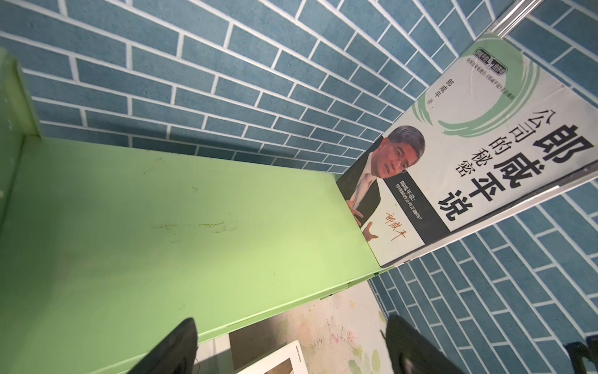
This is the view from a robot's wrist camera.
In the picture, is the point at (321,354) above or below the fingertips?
below
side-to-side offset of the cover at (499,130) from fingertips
22.7 centimetres right
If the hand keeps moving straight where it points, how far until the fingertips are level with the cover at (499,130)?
17.1 centimetres
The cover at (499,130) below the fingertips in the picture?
no
